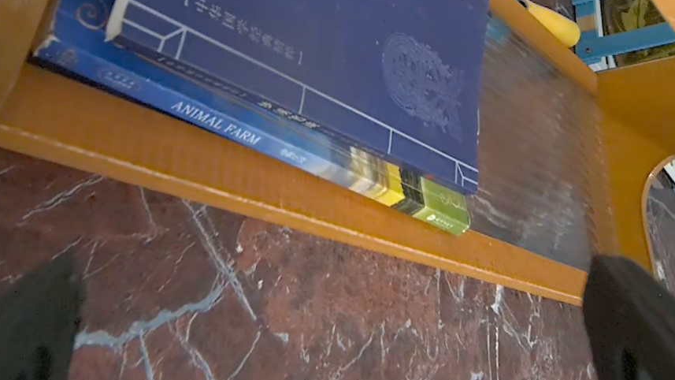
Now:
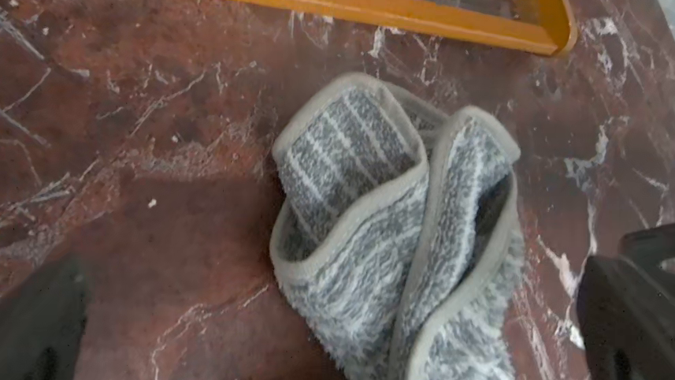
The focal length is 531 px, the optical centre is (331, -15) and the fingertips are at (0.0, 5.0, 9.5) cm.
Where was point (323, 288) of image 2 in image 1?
out of view
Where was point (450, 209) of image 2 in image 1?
out of view
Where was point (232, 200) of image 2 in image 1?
out of view
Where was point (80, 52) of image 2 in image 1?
[283, 310]
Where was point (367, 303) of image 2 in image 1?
out of view
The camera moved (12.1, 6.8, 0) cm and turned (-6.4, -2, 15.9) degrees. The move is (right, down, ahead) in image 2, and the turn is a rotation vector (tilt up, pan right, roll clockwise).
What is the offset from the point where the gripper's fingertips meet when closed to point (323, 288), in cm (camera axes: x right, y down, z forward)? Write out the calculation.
Same point in image 1: out of view, so can't triangulate
Depth by eye ≈ 20.3 cm
Right of the camera ≈ -0.3 cm
Down from the camera ≈ 10.8 cm
Offset = (right, down, depth) - fingertips = (-0.3, 10.8, 20.3) - (0.0, 5.0, 9.5) = (-0.3, 5.8, 10.8) cm
If I closed now, would that point be between the fingertips? no
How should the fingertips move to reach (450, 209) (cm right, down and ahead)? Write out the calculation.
Same point in image 1: out of view, so can't triangulate
Depth by eye ≈ 21.1 cm
Right of the camera ≈ 4.8 cm
Down from the camera ≈ 8.3 cm
Offset = (right, down, depth) - fingertips = (4.8, 8.3, 21.1) - (0.0, 5.0, 9.5) = (4.8, 3.3, 11.6) cm
If I closed now, would that point be between the fingertips? no
